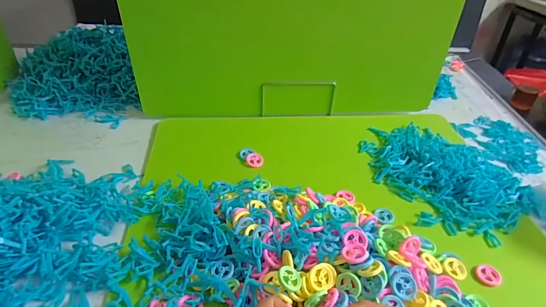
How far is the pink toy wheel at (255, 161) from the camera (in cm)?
62.1
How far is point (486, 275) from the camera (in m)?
0.457
